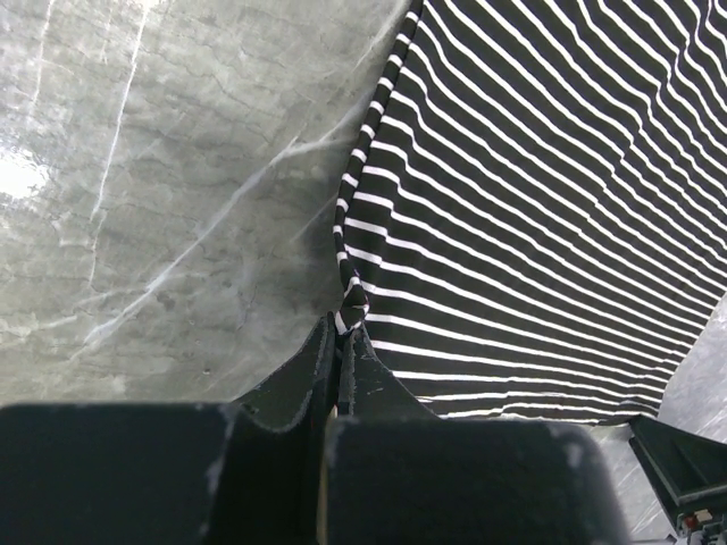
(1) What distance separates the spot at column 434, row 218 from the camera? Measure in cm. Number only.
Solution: 21
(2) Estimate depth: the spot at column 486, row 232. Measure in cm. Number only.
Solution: 23
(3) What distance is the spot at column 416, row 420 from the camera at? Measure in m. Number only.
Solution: 0.03
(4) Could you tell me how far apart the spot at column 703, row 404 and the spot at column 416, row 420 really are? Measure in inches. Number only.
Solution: 24
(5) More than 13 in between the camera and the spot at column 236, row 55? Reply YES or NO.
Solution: NO.
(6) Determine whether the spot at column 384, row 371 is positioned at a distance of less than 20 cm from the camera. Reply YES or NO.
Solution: YES.
